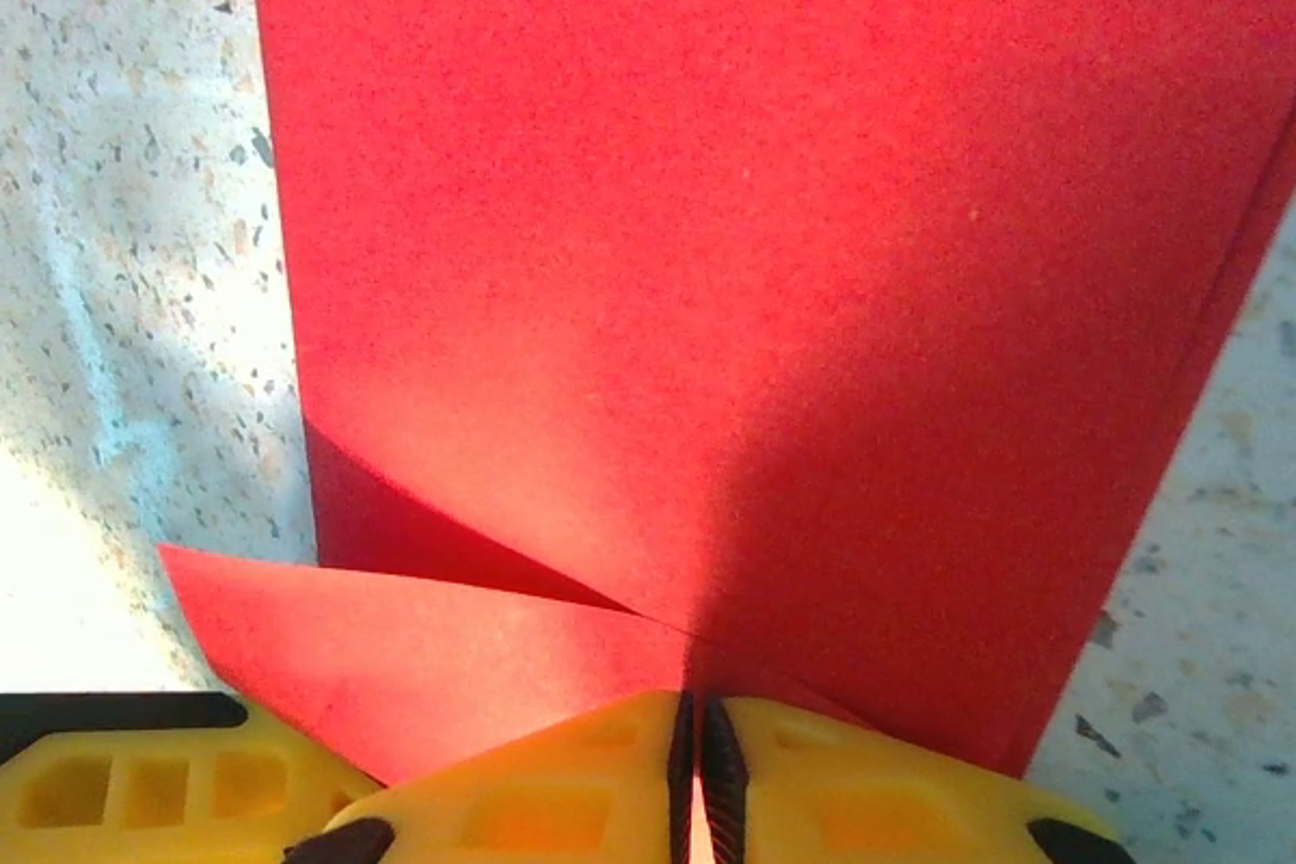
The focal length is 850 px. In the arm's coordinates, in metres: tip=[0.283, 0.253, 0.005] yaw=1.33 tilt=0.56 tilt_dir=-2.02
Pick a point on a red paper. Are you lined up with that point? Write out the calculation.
Red paper: at (770, 258)
Spot straight below the gripper: (706, 733)
Offset right in the picture ≈ 0.007 m
Offset up in the picture ≈ 0.053 m
Picture right, in the arm's axes = (cos(yaw), sin(yaw)) = (cos(1.33), sin(1.33)) = (0.238, 0.971)
Picture up, in the arm's axes = (-sin(yaw), cos(yaw)) = (-0.971, 0.238)
Move = offset right · picture right + offset up · picture up = 0.007 · (0.238, 0.971) + 0.053 · (-0.971, 0.238) = (-0.050, 0.019) m
New position = tip + move = (0.283, 0.253) + (-0.050, 0.019) = (0.233, 0.272) m
Length of the move = √((-0.050)² + 0.019²) = 0.053 m
Lined up (within 0.02 m)? 0.053 ≥ 0.02, so no
